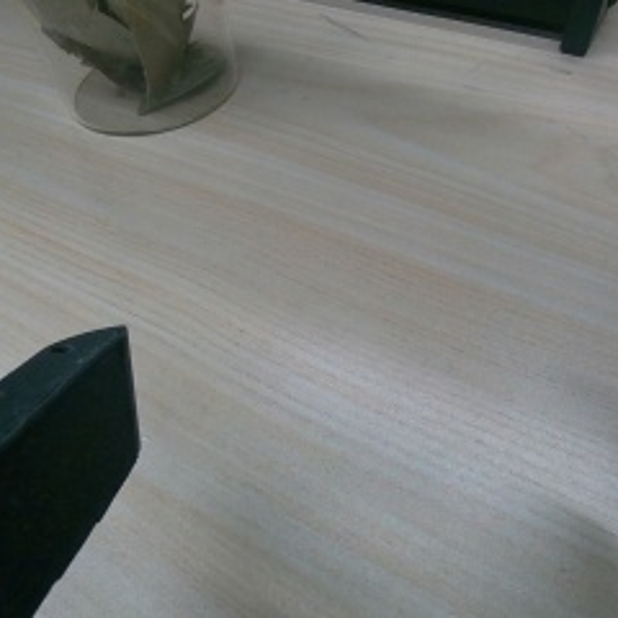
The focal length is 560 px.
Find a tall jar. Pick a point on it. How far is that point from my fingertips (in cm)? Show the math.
Where the fingertips would meet: at (393, 341), depth ≈ 11.2 cm
Tall jar: at (140, 55), depth ≈ 18.1 cm
Forward = object depth − fingertip depth = 18.1 − 11.2 = 6.9 cm
Right of the fingertips ≈ -7.7 cm
Down from the fingertips ≈ -8.9 cm
Distance = √(forward² + right² + down²) = √(6.9² + (-7.7)² + (-8.9)²) = 13.6 cm
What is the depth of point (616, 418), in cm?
12.1
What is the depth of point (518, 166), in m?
0.174
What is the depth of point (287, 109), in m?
0.199
